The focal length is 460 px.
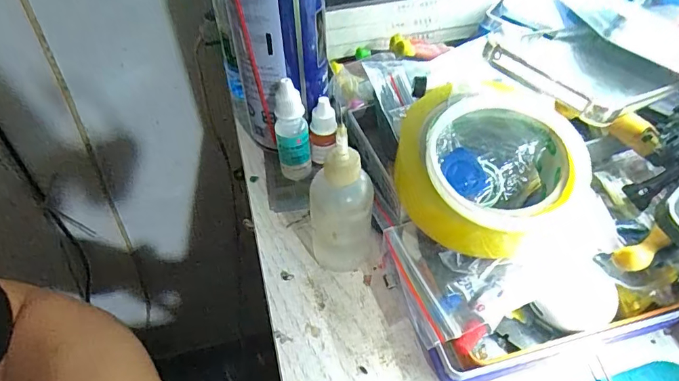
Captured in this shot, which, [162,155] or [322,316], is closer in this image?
[322,316]

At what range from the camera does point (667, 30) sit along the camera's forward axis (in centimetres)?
44.4

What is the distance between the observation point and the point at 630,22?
0.443m

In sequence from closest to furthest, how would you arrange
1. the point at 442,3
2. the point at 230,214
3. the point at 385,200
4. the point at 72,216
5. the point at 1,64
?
the point at 385,200 → the point at 442,3 → the point at 1,64 → the point at 72,216 → the point at 230,214

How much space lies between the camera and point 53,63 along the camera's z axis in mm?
492

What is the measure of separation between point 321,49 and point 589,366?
9.81 inches

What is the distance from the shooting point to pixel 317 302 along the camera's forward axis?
27.3cm

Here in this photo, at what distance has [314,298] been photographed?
0.275 m

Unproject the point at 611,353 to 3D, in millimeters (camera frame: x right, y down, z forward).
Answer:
(148, 89, 246)

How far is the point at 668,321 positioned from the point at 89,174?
625 millimetres

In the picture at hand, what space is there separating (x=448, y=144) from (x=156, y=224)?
1.874ft

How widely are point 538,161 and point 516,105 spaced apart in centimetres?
3.7

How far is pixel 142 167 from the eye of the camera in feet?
2.050

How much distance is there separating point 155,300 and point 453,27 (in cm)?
71.9

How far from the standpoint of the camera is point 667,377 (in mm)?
240

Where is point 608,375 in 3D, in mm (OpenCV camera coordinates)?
(143, 99, 240)

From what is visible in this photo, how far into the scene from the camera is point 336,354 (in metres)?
0.251

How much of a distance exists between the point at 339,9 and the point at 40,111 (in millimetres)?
369

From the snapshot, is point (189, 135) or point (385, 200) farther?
point (189, 135)

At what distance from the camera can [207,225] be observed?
74.7 centimetres

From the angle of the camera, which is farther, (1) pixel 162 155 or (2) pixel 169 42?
(1) pixel 162 155

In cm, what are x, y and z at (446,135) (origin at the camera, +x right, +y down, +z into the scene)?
(6.1, -3.1, 26.1)

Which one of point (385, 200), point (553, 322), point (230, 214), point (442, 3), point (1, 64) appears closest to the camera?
point (553, 322)
